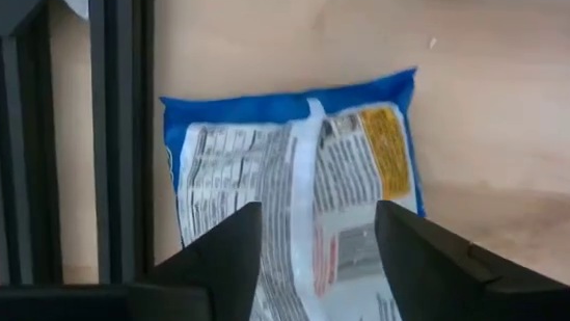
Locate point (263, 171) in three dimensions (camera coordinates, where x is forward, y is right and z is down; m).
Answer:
(0.136, -0.009, 0.005)

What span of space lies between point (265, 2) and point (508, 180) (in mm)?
143

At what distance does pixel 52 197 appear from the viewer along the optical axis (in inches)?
7.08

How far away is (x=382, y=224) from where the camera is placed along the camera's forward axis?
9.9 centimetres

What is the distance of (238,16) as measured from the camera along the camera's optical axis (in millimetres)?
157

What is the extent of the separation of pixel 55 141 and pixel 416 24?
19.1cm

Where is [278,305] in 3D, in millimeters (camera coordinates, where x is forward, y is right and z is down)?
(139, -3, 60)

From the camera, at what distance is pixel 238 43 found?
0.521 feet

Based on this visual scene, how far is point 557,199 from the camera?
158 millimetres

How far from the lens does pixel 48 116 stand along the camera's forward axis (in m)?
0.17

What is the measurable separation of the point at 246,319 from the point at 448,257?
51 mm

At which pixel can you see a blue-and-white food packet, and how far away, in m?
[301, 186], 0.128 m

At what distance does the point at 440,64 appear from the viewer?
0.498 ft

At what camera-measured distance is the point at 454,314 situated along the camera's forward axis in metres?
0.06

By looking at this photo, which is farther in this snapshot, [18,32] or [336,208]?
[18,32]

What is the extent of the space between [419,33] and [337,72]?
0.133ft

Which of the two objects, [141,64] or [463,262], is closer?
[463,262]

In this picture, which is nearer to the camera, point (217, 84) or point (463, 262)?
point (463, 262)

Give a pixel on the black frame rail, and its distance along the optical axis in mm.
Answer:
[119,124], 156 mm
